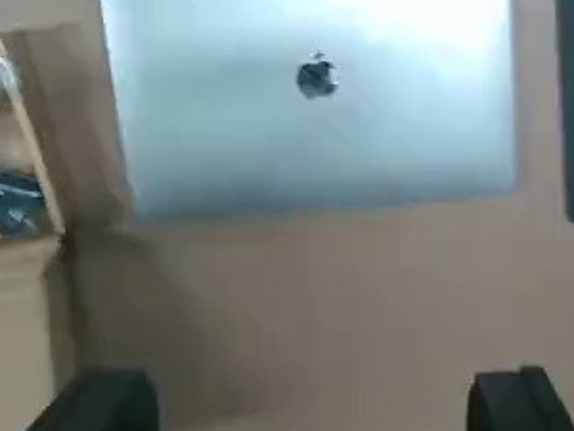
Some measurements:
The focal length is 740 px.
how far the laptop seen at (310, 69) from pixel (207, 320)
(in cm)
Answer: 22.6
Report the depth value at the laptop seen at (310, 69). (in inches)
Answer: 22.1
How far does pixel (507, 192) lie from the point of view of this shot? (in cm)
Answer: 58.3
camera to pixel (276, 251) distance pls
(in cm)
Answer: 61.2
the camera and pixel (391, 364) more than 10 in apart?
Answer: yes
